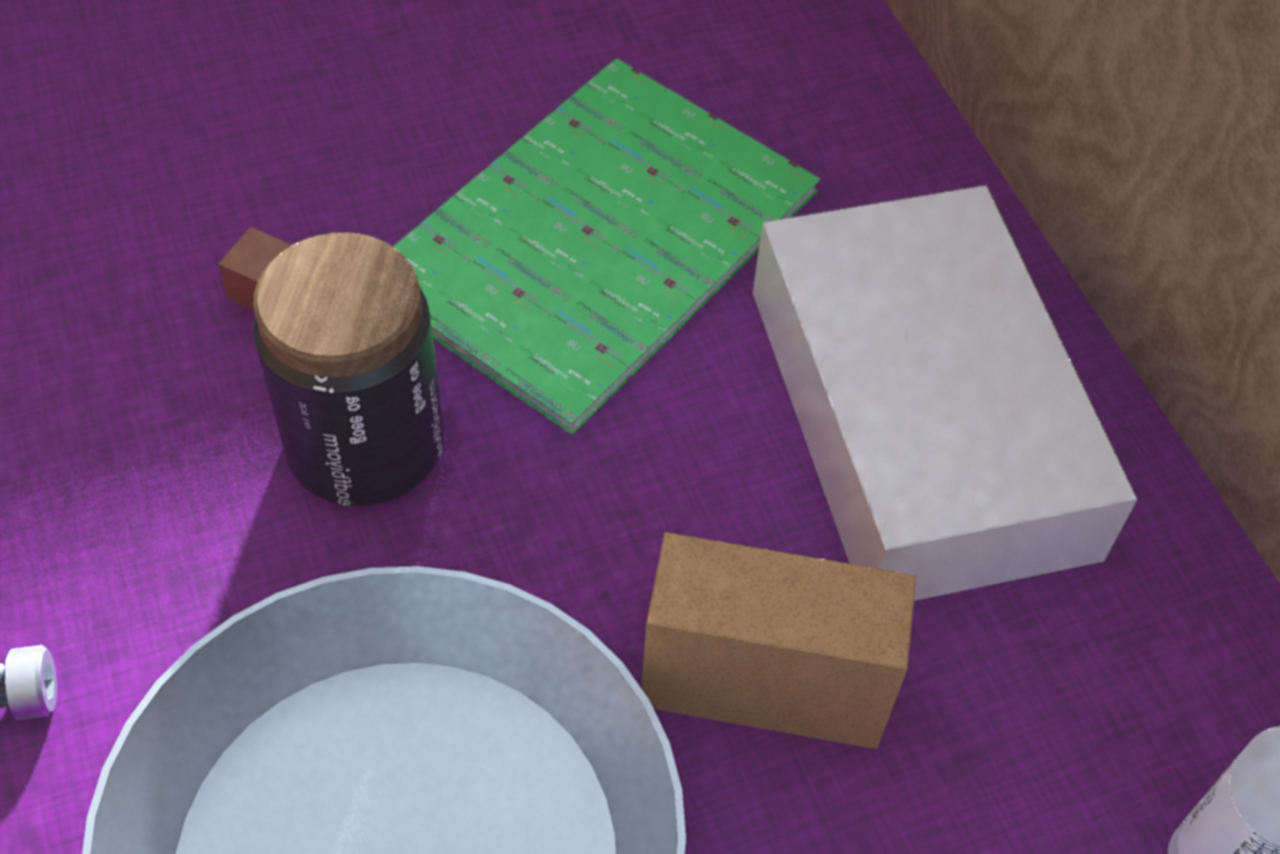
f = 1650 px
Question: Does the gap between the lens and the box near column 776, row 640 exceed 10 inches? True or false?
Answer: True

Question: I want the one farther from the camera, the book near column 596, row 240 or the jar near column 350, row 368.
Answer: book

Question: What's nearer the camera in this picture, the point at column 373, row 773 or the point at column 493, row 368?
Answer: point at column 373, row 773

Question: Straight-line distance, the box near column 776, row 640 to the book near column 596, row 240, in inches? Roughly is fine.
Answer: 12

Question: What is the depth value of the point at column 201, row 264, in inches? Roughly is fine.
Answer: 35

Question: What is the distance between the camera and the point at column 529, row 359, in inches? Roughly is fine.
Answer: 33

Question: What distance separates the point at column 448, row 594 from the camera, in inches? Roughly is fine.
Answer: 29

